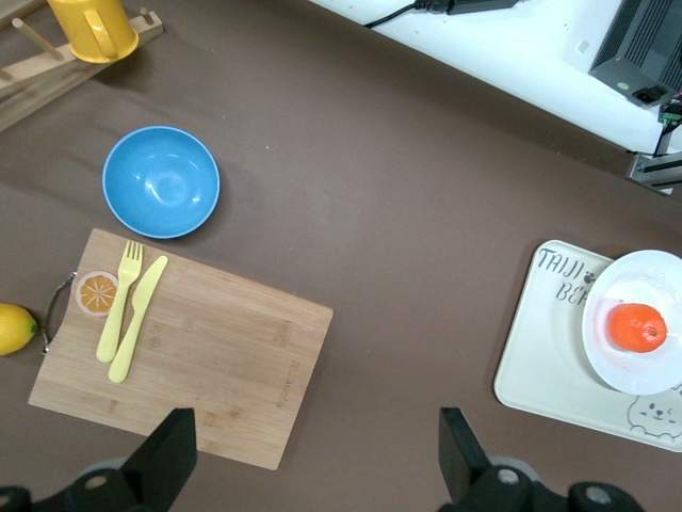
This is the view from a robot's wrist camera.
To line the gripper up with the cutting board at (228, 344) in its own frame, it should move 14.7 cm left and 8.4 cm down.
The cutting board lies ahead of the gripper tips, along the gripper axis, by 38.6 cm.
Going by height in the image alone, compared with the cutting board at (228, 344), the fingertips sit lower.
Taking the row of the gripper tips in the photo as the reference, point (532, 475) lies below it.
